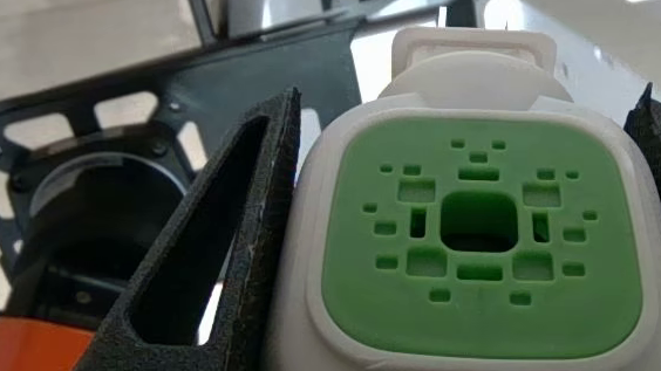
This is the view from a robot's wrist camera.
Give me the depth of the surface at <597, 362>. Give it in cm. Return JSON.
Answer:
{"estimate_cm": 7}
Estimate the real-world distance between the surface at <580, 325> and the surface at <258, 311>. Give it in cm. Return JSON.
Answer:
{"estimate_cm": 3}
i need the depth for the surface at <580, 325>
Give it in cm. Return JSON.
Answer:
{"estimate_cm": 7}
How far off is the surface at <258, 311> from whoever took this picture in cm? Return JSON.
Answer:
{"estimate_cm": 8}
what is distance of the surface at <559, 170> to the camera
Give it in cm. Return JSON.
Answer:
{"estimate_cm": 8}
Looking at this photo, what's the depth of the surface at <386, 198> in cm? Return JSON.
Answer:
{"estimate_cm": 8}
